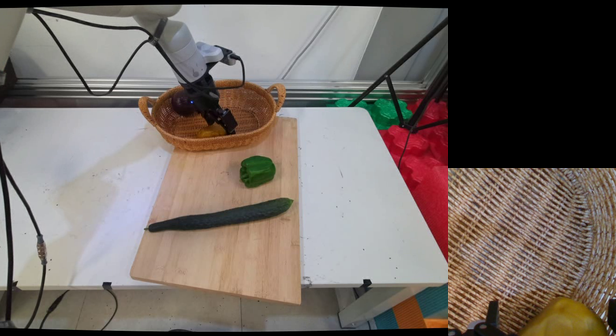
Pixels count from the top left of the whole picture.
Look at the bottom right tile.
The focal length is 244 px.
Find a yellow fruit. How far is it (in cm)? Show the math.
Position in the image: (565, 326)
Endpoints: (528, 322), (603, 322)
Span in the image = 603 - 528 = 75 px
True span ~ 5.5 cm
Depth = focal length * true span / span in the image = 244 * 5.5 / 75 = 17.9 cm
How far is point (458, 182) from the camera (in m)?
0.215
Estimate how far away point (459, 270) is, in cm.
21.6
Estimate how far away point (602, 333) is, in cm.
17.6
